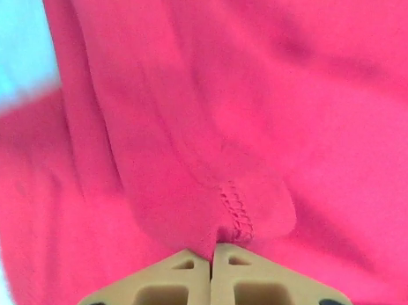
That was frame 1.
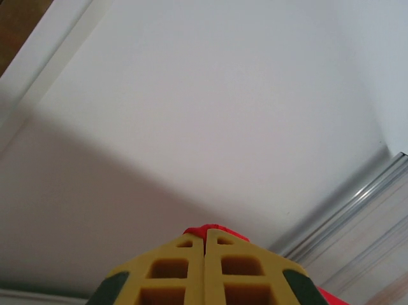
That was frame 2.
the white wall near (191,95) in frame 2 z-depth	535 mm.
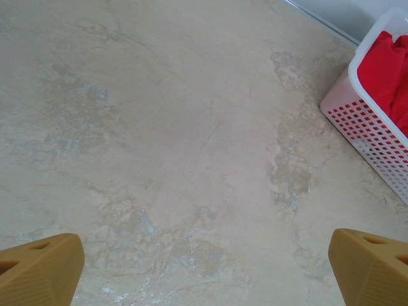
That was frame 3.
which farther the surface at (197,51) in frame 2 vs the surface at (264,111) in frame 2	The surface at (264,111) in frame 2.
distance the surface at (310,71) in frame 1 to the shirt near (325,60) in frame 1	8 mm.
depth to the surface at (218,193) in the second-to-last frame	720 mm.
